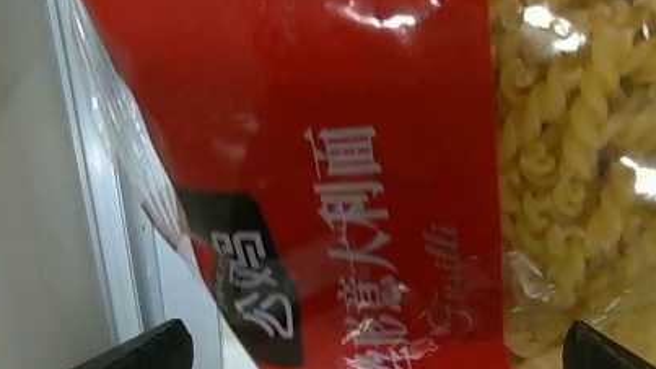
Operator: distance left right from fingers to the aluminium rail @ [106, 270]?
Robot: 9.4 cm to the left.
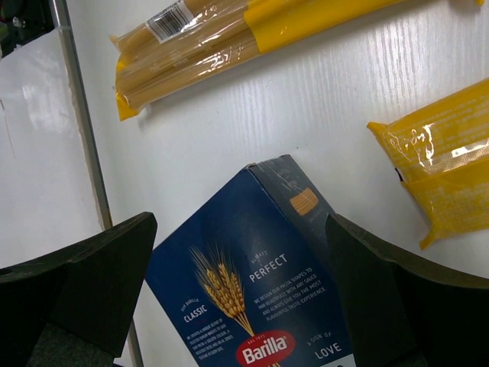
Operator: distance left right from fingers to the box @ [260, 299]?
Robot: 1.1 cm to the right.
